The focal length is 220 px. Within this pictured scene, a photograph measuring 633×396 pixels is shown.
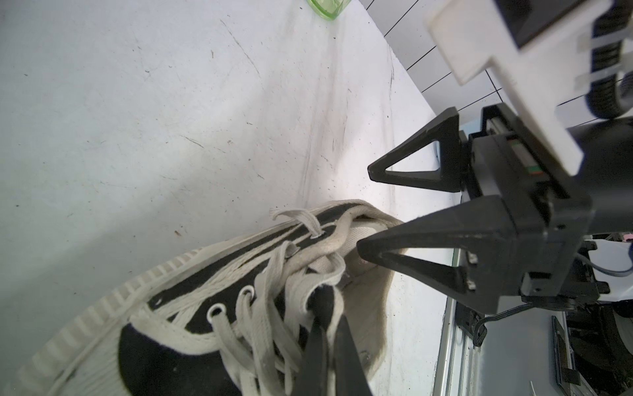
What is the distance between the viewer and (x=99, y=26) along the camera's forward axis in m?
0.155

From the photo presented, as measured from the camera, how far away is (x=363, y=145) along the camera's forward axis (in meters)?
0.296

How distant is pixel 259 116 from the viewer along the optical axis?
0.215 meters

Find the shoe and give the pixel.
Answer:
(212, 274)

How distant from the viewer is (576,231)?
89 mm

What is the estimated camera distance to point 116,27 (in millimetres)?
160

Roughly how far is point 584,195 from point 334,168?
7.69 inches

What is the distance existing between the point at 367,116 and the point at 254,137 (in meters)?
0.174

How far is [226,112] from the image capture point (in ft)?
0.640

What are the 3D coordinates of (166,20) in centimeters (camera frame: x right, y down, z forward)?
(-13.1, -13.6, 18.1)

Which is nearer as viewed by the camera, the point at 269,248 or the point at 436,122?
the point at 269,248

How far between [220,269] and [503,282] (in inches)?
5.54

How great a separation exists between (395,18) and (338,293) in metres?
0.514

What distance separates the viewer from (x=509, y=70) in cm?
8.6

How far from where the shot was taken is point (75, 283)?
0.408 ft

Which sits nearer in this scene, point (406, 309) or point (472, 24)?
point (472, 24)

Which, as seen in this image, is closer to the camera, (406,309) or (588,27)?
(588,27)

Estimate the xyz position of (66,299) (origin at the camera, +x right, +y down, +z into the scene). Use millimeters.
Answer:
(-142, 51, 121)
